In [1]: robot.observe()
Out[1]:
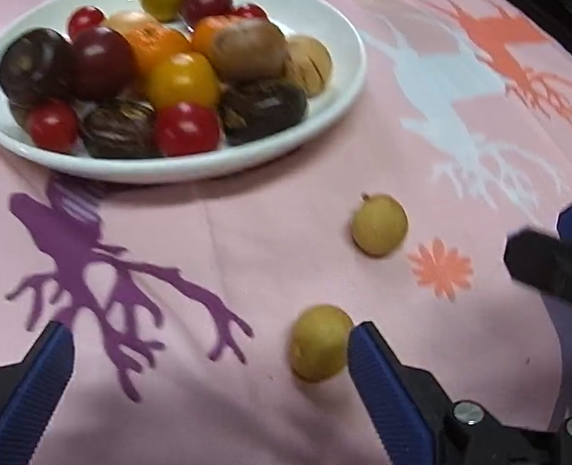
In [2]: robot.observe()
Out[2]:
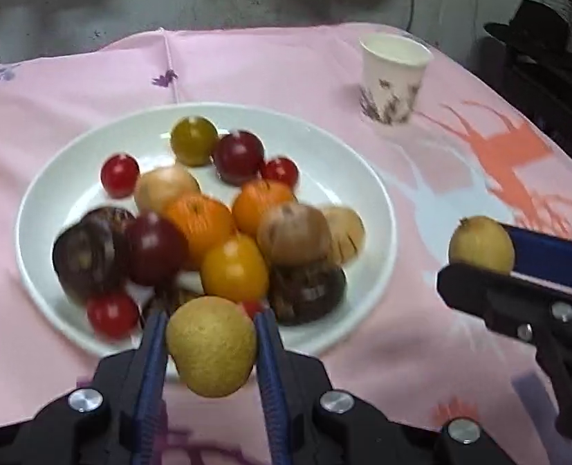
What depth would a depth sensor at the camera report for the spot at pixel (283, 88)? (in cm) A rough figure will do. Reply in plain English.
From the look of it, the spot at pixel (283, 88) is 44 centimetres from the camera.
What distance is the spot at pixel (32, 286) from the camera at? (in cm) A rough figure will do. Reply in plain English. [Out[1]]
In camera coordinates, the spot at pixel (32, 286) has a depth of 16 centimetres.
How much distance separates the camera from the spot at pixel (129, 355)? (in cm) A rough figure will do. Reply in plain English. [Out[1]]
From where the picture was taken, the spot at pixel (129, 355) is about 15 centimetres away.
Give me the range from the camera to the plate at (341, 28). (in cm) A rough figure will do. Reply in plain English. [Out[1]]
From the lens, the plate at (341, 28) is about 27 centimetres away.
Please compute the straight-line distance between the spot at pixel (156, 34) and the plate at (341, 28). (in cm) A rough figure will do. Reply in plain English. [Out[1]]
As the crow flies, the spot at pixel (156, 34) to the plate at (341, 28) is 13 centimetres.
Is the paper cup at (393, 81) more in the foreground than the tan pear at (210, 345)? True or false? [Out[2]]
False
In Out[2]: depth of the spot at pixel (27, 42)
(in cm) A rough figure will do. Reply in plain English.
The scene depth at the spot at pixel (27, 42) is 77 centimetres.
